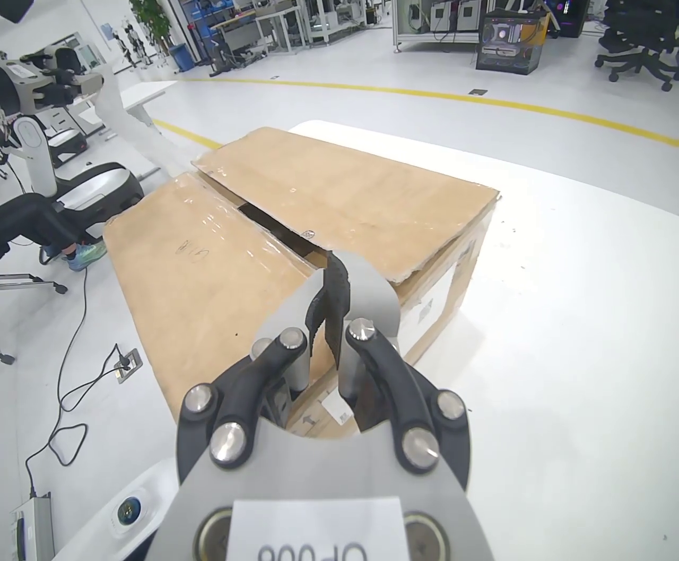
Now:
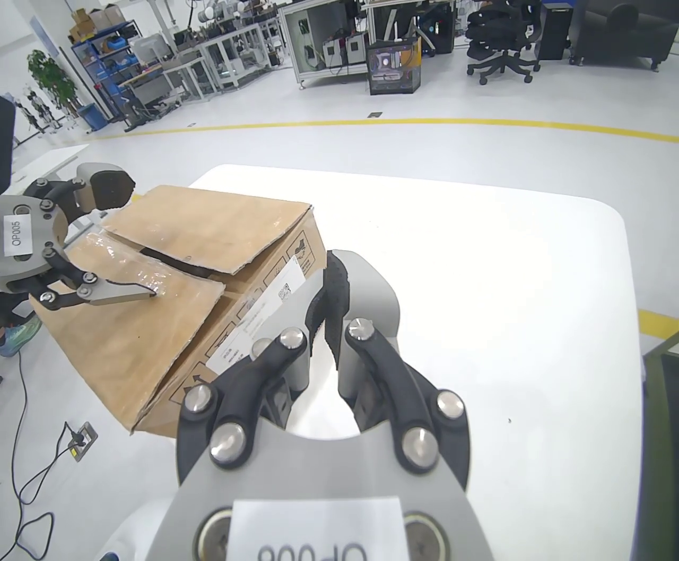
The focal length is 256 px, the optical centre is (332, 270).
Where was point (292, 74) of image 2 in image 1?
[389, 34]
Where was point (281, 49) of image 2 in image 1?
[380, 7]
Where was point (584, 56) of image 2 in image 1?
out of view
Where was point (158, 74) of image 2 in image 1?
[250, 20]
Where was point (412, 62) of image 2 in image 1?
[534, 40]
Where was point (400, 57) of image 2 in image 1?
[521, 31]
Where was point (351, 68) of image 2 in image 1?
[459, 35]
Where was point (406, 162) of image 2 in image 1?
[506, 153]
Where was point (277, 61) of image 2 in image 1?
[373, 20]
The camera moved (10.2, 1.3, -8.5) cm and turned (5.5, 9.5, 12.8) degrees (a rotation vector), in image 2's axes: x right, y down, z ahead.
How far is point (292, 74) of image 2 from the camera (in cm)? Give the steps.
In image 1: (389, 34)
Lens distortion: too large to triangulate
Depth by eye ≈ 396.5 cm
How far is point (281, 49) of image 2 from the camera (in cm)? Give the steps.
In image 1: (380, 7)
Lens distortion: too large to triangulate
Depth by eye ≈ 485.4 cm
